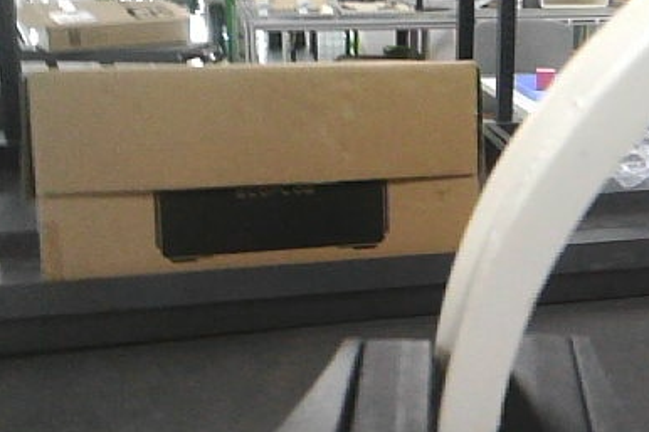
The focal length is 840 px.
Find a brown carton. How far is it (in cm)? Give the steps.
Location: (253, 168)
Opposite edges: (33, 176), (478, 150)
Size in the image = sqrt((478 - 33)**2 + (176 - 150)**2) = 446 px
Actual size ~ 45.7 cm
Depth = focal length * actual size / size in the image = 840 * 45.7 / 446 = 86.1 cm
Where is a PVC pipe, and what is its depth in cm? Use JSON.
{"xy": [495, 296], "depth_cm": 8.6}
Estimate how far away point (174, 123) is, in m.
0.876
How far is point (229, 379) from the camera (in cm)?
83.7
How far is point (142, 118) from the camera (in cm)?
86.9
